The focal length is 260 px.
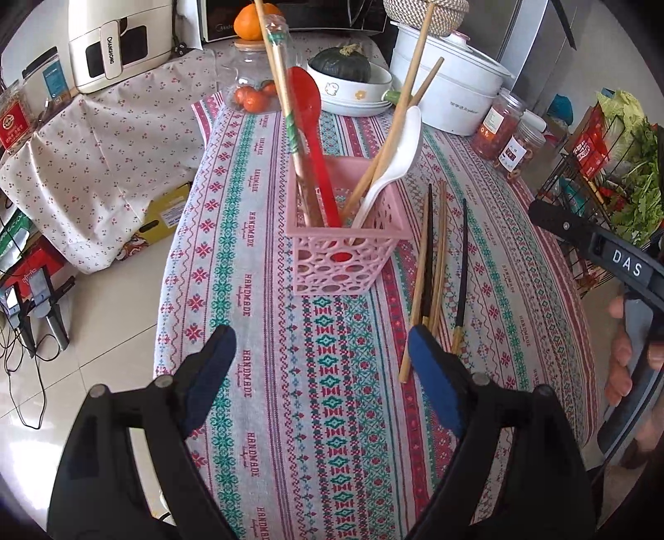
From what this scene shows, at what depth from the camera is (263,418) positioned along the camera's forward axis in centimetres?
17.0

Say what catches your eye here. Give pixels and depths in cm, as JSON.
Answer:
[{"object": "pink basket", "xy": [347, 254], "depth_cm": 17.1}]

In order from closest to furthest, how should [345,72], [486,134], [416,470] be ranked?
[416,470] → [345,72] → [486,134]

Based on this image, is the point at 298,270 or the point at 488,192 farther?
the point at 488,192

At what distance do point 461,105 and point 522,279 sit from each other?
0.300 meters

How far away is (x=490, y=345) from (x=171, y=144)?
0.675 meters

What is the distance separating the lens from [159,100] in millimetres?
362

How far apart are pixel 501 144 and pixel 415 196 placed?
250mm

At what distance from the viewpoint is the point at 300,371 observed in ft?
0.634

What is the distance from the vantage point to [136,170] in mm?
441

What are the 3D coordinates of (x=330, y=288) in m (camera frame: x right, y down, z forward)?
(0.008, 0.024, 0.218)

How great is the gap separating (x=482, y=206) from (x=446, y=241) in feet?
0.386

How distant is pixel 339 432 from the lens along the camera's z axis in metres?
0.170

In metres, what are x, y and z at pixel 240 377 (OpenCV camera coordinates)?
(-0.065, 0.094, 0.185)

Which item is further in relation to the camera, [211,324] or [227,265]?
[227,265]

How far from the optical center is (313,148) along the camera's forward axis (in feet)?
0.526

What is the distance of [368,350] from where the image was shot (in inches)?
8.16

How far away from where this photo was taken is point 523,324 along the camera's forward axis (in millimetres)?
229
